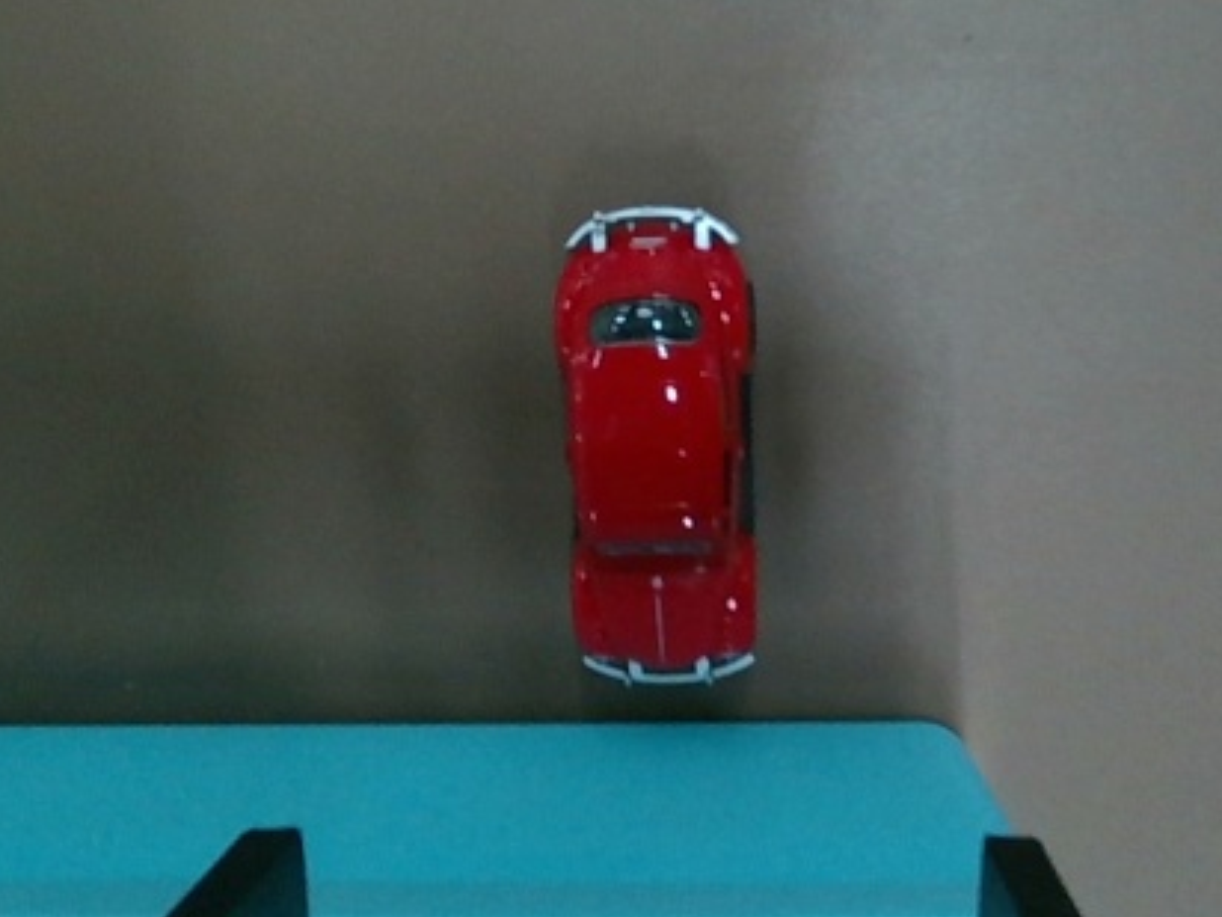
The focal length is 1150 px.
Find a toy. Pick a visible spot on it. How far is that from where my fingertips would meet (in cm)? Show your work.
Where the fingertips would meet: at (655, 864), depth ≈ 16.4 cm
Toy: at (654, 310), depth ≈ 24.8 cm
Forward = object depth − fingertip depth = 24.8 − 16.4 = 8.4 cm
Right of the fingertips ≈ -0.6 cm
Down from the fingertips ≈ -8.9 cm
Total distance = √(forward² + right² + down²) = √(8.4² + (-0.6)² + (-8.9)²) = 12.3 cm
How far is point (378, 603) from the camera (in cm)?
30.3
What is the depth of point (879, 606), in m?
0.300
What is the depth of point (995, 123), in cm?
27.3
